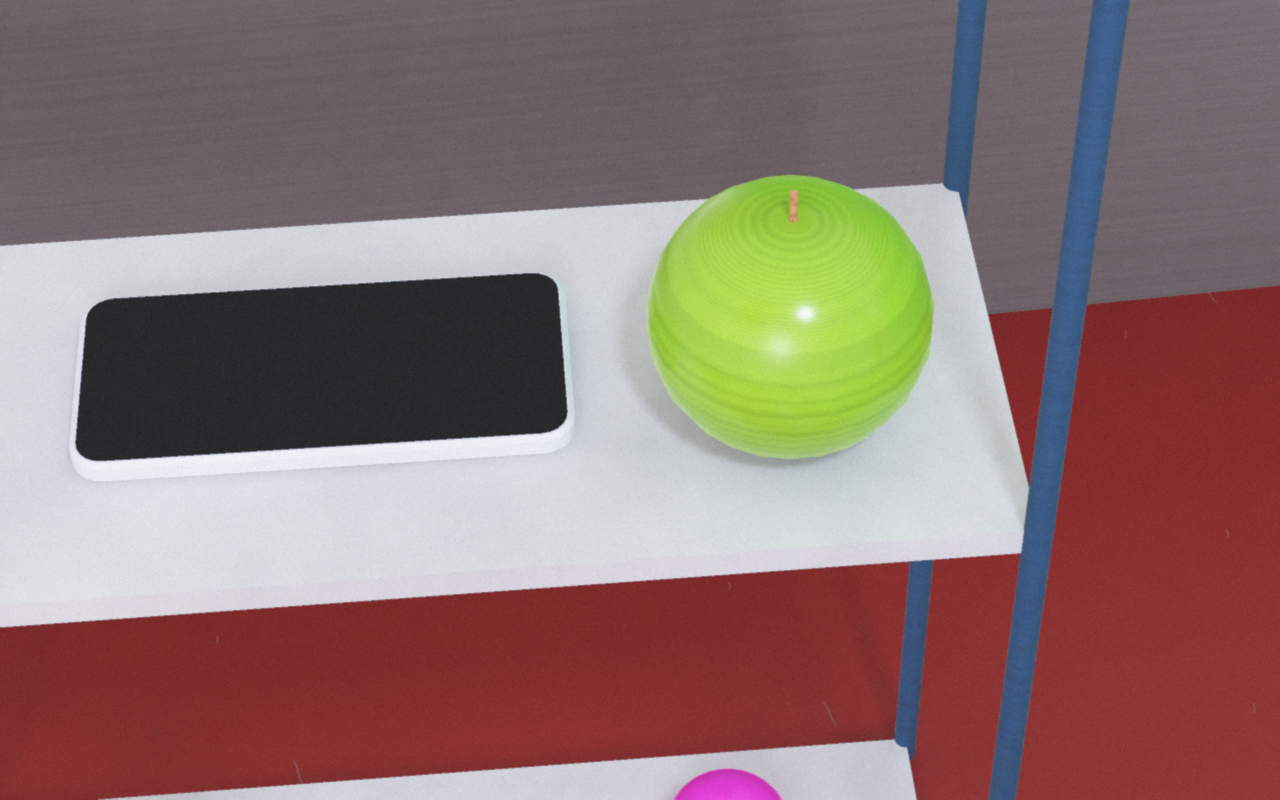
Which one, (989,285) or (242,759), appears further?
(989,285)

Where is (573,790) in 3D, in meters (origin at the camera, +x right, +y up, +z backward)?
(-0.027, -0.156, -1.128)

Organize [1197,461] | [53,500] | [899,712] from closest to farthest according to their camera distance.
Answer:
[53,500], [899,712], [1197,461]

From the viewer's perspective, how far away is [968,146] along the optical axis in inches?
35.68

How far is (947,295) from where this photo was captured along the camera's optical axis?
0.887 meters

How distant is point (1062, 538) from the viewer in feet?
4.030

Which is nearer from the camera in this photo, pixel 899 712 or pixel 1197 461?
pixel 899 712

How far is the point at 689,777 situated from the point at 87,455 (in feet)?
1.231

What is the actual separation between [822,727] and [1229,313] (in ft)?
1.025

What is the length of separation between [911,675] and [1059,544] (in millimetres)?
149

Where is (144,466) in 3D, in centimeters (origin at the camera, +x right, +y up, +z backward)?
(-14.6, -2.0, -83.2)

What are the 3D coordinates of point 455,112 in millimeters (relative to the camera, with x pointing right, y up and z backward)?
(-78, 122, -1194)

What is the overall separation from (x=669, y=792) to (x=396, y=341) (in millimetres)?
327

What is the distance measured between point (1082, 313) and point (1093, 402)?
54.1 centimetres

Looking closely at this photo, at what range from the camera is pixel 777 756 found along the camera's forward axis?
1.138 metres

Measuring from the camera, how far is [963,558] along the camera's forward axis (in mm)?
1221

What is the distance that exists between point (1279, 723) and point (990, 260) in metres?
0.262

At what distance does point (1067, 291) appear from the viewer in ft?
2.438

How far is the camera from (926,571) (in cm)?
106.0

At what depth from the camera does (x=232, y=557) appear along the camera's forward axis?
2.679 feet

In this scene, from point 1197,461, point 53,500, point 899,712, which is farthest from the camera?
point 1197,461

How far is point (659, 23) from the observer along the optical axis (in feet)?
3.847

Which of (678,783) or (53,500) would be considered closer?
(53,500)
